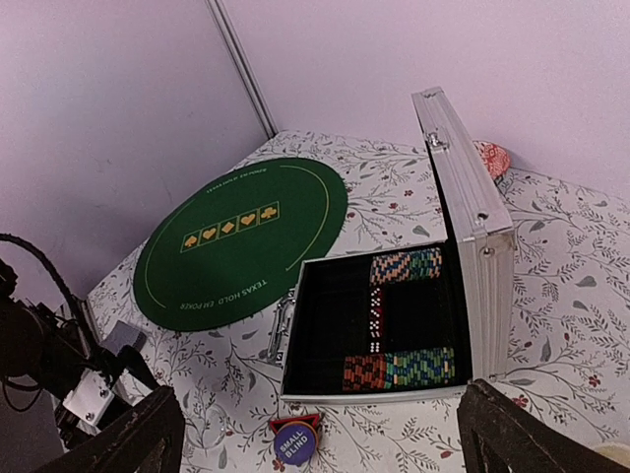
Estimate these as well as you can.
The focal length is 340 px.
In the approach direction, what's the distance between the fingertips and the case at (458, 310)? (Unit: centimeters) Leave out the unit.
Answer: 20.6
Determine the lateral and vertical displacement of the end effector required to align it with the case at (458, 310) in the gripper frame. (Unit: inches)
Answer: 6.0 right; 5.1 down
